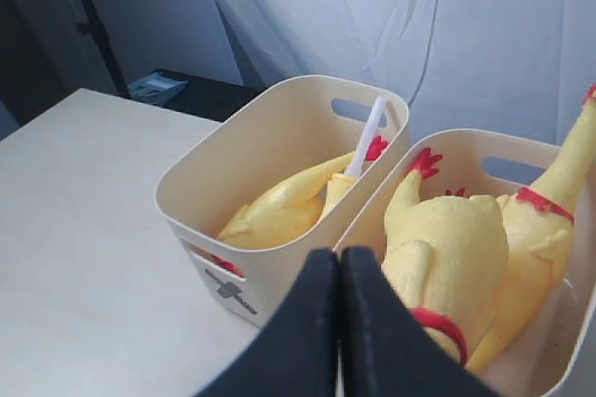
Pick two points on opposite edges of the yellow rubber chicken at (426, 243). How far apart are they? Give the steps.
Actual span ≈ 9.6 cm
Endpoints: (384, 214), (494, 289)
Span in the image = √((494 - 384)² + (289 - 214)²) = 133 px
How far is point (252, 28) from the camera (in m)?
1.03
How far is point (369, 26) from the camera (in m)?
0.80
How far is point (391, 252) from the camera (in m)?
0.37
